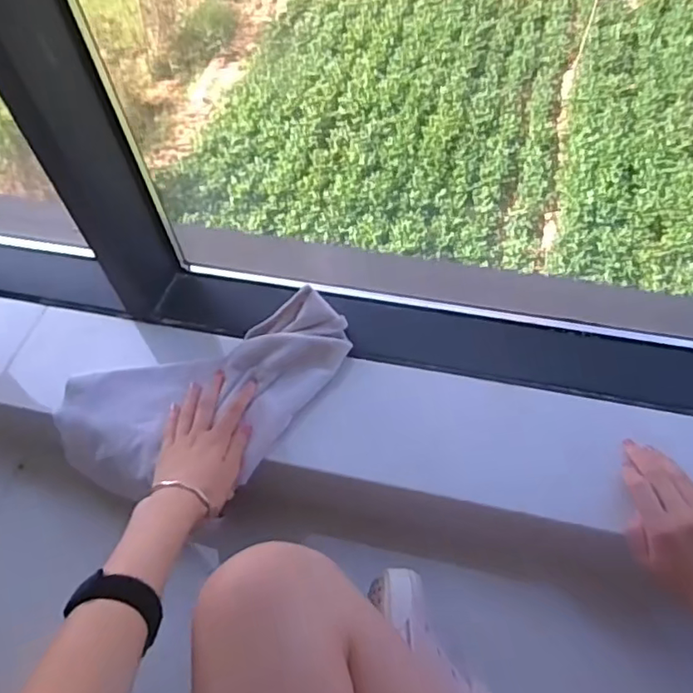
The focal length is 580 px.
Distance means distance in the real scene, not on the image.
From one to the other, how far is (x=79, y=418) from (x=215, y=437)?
0.170m

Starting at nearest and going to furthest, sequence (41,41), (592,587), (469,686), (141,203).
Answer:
(41,41) < (469,686) < (141,203) < (592,587)

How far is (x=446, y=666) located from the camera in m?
0.525

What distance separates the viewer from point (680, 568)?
0.502 meters

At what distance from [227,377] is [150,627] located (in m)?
0.279

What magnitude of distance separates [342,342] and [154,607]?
1.087ft

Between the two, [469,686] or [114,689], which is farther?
[469,686]

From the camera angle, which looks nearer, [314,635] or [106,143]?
[314,635]

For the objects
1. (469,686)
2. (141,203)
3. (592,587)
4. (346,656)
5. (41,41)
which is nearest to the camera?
(346,656)

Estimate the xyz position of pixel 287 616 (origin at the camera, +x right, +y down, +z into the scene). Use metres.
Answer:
(-0.042, 0.192, 0.416)

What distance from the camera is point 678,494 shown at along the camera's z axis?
20.82 inches

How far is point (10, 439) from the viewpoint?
1258mm

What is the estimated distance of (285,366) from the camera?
644 millimetres

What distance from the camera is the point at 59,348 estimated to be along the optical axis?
2.405 feet

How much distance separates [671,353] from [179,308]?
1.870 feet

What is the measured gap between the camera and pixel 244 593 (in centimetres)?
41.7

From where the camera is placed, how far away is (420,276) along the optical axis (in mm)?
736

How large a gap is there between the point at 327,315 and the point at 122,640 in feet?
1.226

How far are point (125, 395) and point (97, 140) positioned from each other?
0.264 m

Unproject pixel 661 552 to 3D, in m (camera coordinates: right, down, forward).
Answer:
(0.276, 0.181, 0.512)

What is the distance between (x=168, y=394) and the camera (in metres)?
0.650

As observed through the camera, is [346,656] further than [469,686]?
No

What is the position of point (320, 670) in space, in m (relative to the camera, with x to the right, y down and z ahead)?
(-0.018, 0.227, 0.410)
